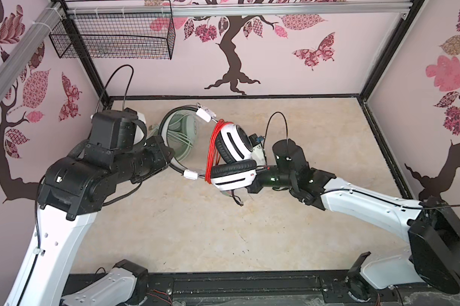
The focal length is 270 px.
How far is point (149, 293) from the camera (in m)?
0.752
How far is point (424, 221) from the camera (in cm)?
47.6
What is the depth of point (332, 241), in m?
0.841
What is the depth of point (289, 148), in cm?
61.4
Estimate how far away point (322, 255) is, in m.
0.820
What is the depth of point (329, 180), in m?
0.611
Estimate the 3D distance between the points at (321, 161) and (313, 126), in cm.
16.9
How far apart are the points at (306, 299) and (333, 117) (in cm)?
70.5
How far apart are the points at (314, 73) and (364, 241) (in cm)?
67.9
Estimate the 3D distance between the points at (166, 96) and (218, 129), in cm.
75.6
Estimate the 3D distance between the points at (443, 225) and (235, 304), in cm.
54.3
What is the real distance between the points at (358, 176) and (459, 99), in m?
0.386
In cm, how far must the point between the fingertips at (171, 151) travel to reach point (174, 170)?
5.3
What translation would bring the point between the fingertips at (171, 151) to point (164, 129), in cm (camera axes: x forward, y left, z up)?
-2.7, 0.9, 5.3
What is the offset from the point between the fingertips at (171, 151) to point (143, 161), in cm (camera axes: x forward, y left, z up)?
-13.1, 2.7, -0.4
